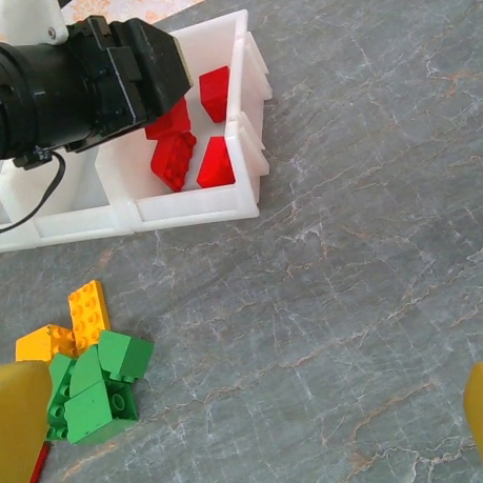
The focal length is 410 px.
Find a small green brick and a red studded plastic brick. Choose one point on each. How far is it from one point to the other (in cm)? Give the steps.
Small green brick: at (123, 354), depth ≈ 31.3 cm
Red studded plastic brick: at (213, 82), depth ≈ 39.8 cm
Difference across the image ≈ 24.4 cm
Depth difference = 39.8 - 31.3 = 8.5 cm
Total distance = √(difference across the image² + depth difference²) = √(24.4² + 8.5²) = 25.8 cm
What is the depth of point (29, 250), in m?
0.452
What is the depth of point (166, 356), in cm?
33.4
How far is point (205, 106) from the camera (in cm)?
39.6
